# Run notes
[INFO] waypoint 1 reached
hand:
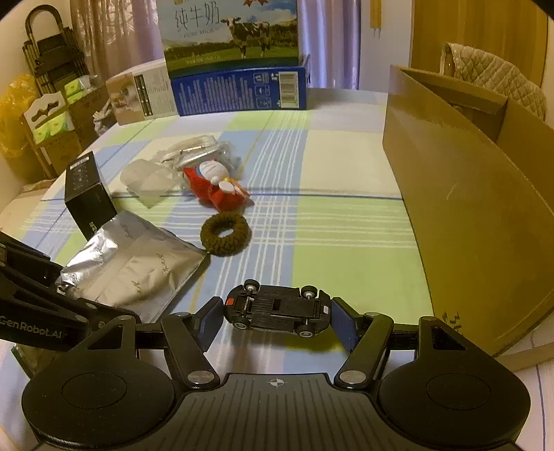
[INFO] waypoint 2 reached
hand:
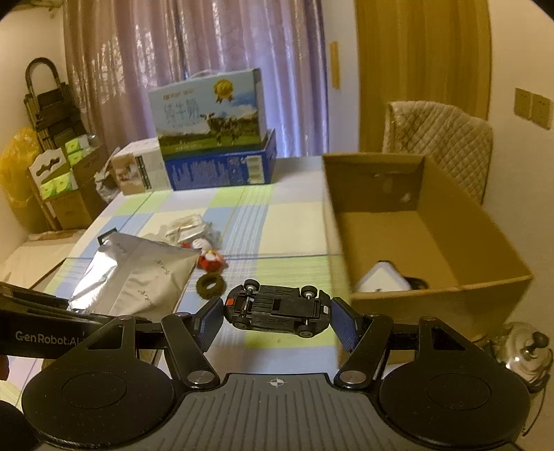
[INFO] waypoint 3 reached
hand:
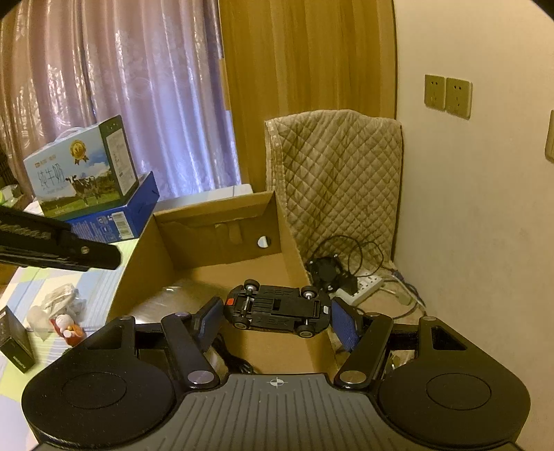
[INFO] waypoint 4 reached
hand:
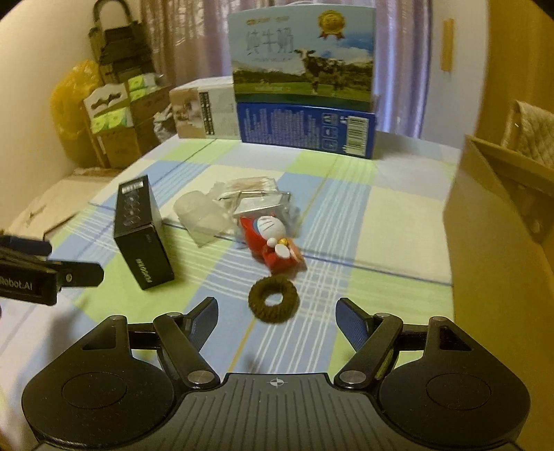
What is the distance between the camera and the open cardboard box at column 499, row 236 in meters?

I'd say 0.143 m.

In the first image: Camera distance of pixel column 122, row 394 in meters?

I'd say 0.044 m.

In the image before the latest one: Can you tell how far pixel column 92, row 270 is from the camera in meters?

About 0.494 m.

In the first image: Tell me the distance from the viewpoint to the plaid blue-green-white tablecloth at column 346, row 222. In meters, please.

Its depth is about 0.249 m.

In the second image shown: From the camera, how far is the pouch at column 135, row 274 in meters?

0.175 m from the camera.

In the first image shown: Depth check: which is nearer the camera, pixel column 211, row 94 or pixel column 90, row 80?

Looks like pixel column 211, row 94.

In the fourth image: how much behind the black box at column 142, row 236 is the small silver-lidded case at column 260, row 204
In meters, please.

It's 0.075 m deeper.

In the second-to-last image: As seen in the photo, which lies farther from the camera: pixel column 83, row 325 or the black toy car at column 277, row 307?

Pixel column 83, row 325 sits farther back.

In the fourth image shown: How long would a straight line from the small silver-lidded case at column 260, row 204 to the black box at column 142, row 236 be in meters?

~0.137 m

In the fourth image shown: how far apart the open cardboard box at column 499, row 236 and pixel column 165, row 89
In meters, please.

~1.482 m

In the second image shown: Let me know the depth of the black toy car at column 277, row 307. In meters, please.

Roughly 0.141 m.

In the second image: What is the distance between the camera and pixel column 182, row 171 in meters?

Around 0.650 m.

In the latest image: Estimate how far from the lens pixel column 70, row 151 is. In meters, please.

Approximately 1.211 m.

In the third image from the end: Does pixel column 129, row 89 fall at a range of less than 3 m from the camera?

yep

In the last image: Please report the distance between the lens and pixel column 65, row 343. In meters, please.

It's roughly 0.202 m from the lens.

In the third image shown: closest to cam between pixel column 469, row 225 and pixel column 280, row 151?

The closer one is pixel column 469, row 225.

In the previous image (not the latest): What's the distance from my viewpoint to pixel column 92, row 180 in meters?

Around 0.477 m.

